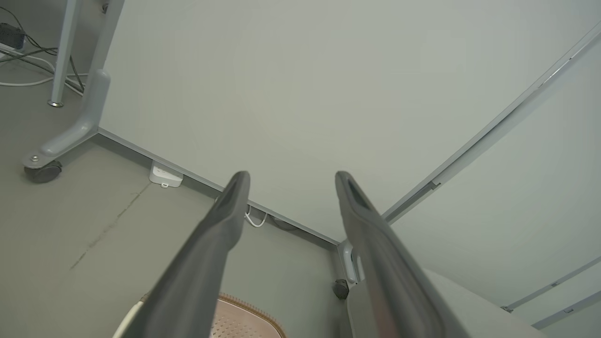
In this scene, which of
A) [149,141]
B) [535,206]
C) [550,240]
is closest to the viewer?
[149,141]

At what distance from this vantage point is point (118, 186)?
0.629m

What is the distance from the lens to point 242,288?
24.85 inches

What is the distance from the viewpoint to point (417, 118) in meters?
0.666

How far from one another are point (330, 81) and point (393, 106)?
19.6 centimetres

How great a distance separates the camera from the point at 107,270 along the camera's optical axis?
474mm

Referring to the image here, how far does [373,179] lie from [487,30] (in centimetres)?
50.0

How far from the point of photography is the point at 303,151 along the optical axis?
708 mm

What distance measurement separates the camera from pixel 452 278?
109.5cm

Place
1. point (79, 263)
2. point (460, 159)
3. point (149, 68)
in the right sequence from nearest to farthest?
1. point (79, 263)
2. point (149, 68)
3. point (460, 159)

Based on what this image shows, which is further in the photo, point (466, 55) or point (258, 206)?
point (258, 206)

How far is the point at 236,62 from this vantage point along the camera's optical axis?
0.570 meters

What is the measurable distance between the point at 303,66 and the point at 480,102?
1.703 ft

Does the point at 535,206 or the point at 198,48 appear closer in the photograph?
the point at 198,48

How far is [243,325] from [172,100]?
1.877 ft

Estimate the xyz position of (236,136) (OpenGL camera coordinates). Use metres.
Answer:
(-0.186, 0.072, -0.671)

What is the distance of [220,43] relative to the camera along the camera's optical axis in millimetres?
545

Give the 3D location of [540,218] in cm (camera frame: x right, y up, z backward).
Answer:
(99.7, -23.9, -90.1)

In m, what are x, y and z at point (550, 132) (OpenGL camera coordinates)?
(0.803, 0.091, -0.696)

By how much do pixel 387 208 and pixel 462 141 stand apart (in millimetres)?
334

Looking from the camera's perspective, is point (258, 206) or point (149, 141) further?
point (258, 206)

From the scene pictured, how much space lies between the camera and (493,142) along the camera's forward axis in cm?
71.5

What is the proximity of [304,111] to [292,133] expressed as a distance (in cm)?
7.2
